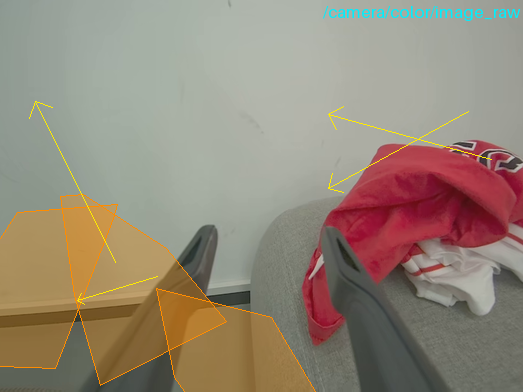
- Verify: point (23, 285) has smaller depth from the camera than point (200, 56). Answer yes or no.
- No
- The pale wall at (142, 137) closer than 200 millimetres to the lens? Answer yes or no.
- No
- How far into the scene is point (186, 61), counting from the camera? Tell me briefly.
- The camera sees point (186, 61) at a depth of 415 millimetres.
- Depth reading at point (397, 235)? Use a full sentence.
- Relative to the camera, point (397, 235) sits at a depth of 181 millimetres.
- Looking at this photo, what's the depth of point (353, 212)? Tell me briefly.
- The distance from the camera to point (353, 212) is 219 millimetres.
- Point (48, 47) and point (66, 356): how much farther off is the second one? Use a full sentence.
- The depth of point (66, 356) minus the depth of point (48, 47) comes out to 136 millimetres.
